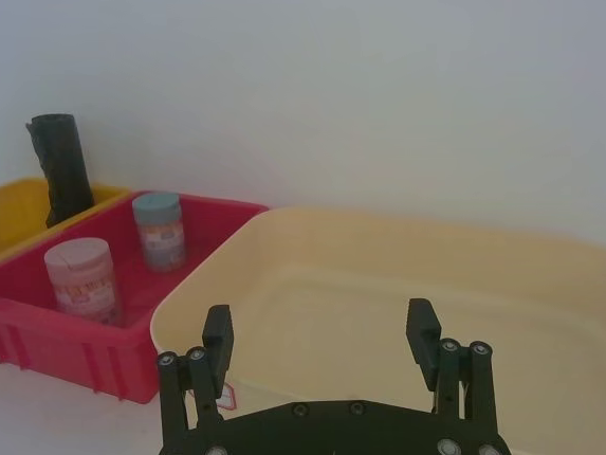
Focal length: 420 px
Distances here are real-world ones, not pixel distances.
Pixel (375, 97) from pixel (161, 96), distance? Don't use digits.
twenty-four centimetres
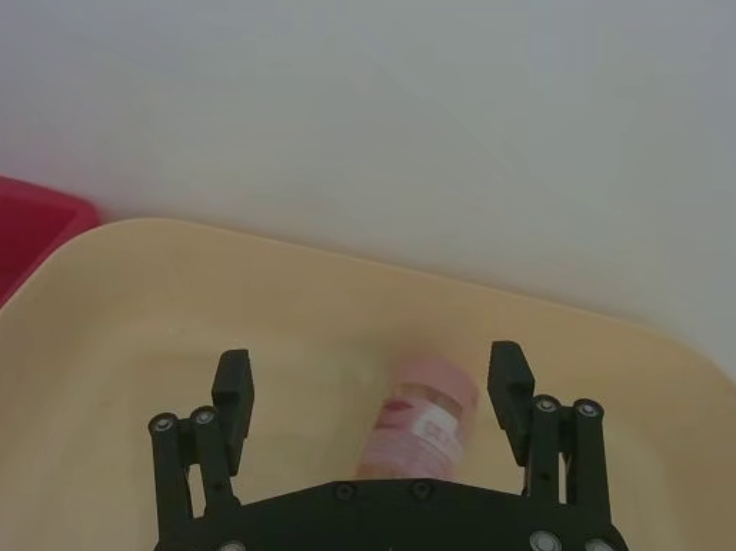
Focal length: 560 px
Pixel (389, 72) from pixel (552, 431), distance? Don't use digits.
seventeen centimetres
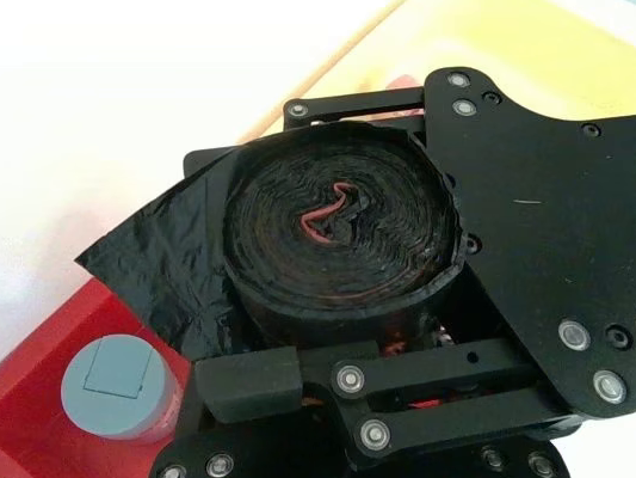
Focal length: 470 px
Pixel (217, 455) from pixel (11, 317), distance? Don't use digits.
twenty centimetres
